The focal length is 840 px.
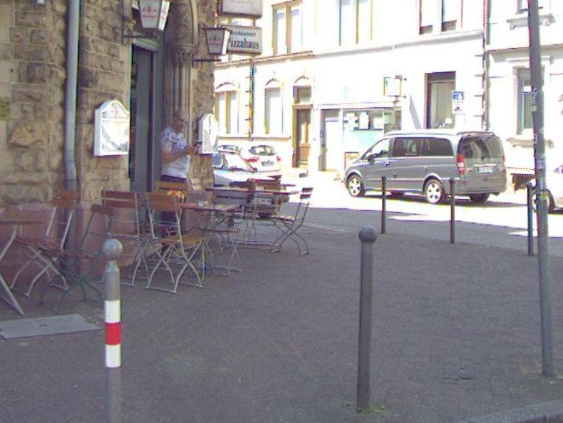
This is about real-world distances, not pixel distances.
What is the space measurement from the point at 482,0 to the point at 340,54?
7108 millimetres

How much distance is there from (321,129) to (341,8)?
15.8 ft

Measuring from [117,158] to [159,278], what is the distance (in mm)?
1611

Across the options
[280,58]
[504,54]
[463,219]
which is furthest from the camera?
[280,58]

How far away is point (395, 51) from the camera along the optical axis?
30.8 metres

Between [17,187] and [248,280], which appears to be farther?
[248,280]

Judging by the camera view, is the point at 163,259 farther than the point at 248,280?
Yes

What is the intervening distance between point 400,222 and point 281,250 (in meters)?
6.06

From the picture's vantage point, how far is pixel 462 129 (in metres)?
23.1

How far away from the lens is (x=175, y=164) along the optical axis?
9.78 meters

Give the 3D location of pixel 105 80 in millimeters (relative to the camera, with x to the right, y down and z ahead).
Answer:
(-1863, -1323, 8705)

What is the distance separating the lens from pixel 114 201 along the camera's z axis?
7978mm

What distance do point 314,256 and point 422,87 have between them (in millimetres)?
20784

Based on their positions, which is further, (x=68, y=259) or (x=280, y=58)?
(x=280, y=58)

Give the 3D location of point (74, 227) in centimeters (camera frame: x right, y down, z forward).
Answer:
(-203, 16, 816)

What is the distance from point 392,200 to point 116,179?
43.0ft

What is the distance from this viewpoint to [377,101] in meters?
32.1

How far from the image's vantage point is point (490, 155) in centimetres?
2320

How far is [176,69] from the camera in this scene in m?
11.2

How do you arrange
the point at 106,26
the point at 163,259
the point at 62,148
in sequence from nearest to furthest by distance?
the point at 62,148
the point at 106,26
the point at 163,259

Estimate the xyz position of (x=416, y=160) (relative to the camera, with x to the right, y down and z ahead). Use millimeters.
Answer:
(3603, -1350, 23558)

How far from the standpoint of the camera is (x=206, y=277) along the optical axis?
8470 mm

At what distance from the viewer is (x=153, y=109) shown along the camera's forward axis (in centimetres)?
1120
